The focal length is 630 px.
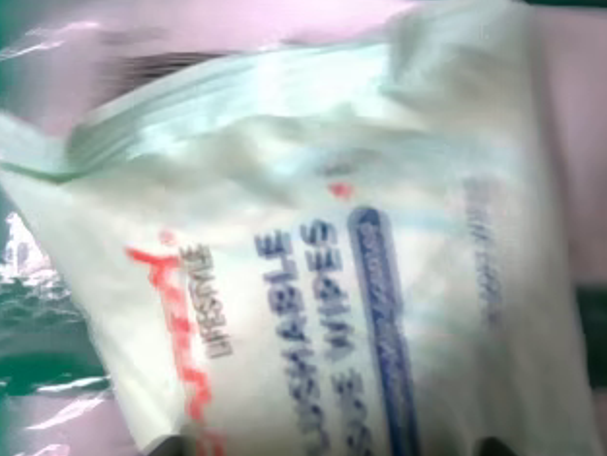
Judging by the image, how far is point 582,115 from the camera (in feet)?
0.37

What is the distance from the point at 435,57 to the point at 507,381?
5.1 cm

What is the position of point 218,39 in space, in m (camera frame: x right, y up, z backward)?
(-0.015, 0.033, -0.111)

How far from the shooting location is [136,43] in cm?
11.0

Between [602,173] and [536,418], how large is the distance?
4.6 cm

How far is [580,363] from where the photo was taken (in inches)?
4.04

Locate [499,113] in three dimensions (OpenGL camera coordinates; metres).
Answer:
(0.031, 0.018, -0.099)

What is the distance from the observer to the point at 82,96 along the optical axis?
109 mm

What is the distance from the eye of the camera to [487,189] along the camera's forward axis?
9.6 centimetres

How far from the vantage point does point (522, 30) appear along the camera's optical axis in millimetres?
105

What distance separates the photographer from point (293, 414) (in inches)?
3.29

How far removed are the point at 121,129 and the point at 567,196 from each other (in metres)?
0.08

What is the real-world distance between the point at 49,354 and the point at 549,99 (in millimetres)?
99

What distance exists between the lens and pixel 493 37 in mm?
100

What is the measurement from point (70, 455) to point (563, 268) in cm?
9.1

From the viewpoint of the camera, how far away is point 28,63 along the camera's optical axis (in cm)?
10.9

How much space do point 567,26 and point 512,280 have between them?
50 millimetres

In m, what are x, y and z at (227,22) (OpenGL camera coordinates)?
(-0.013, 0.036, -0.111)
